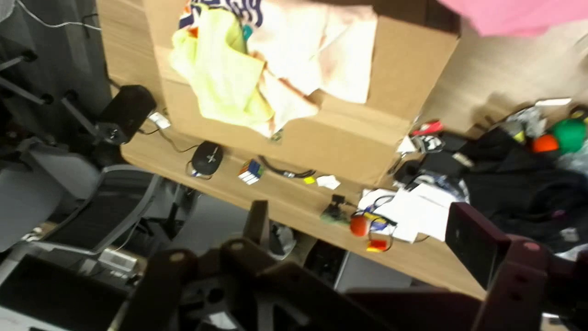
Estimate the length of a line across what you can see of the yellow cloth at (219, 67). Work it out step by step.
True span ≈ 16.6 cm
Endpoints: (197, 31), (255, 125)
Apparent span = √((255 - 197)² + (125 - 31)²) = 110 px
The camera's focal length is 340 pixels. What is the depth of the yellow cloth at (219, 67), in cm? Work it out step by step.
Depth = focal length × true span / apparent span = 340 × 16.6 / 110 = 51.3 cm
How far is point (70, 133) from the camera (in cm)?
291.2
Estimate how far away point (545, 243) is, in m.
0.825
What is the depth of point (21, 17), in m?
2.048
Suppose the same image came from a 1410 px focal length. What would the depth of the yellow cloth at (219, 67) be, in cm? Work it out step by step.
Depth = focal length × true span / apparent span = 1410 × 16.6 / 110 = 212.8 cm
